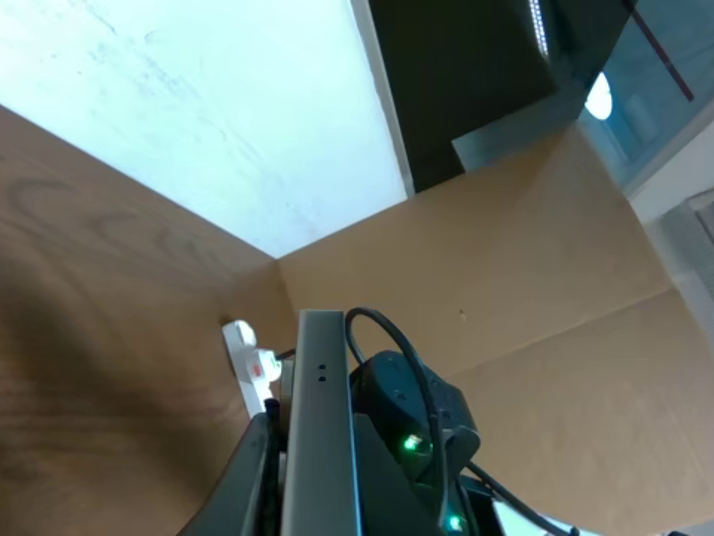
Q: Distance from camera to the surface at [310, 203] minus distance to the surface at [34, 228]: what is it, in centimeters?
A: ~55.8 centimetres
Q: Can you measure the surface at [34, 228] to the surface at [579, 253], in centimeters?
A: ~99.0 centimetres
Q: depth check: the surface at [225, 57] beyond the surface at [682, 222]? (Y/N)
A: N
Q: Find the depth of the surface at [579, 253]. Use centimeters.
A: ~105.3 centimetres
